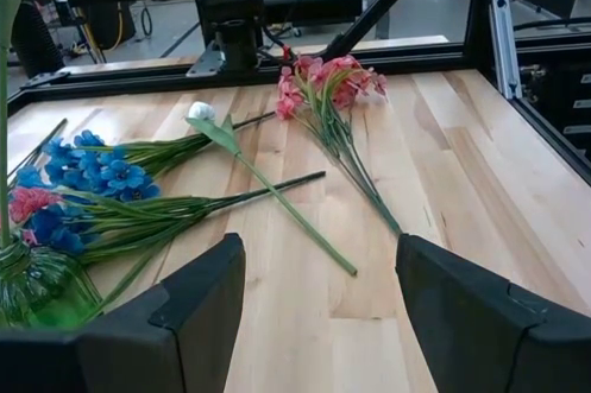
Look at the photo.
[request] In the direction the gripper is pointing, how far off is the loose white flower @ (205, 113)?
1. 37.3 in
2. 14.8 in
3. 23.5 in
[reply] 2
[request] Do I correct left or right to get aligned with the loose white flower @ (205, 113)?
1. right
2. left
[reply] 2
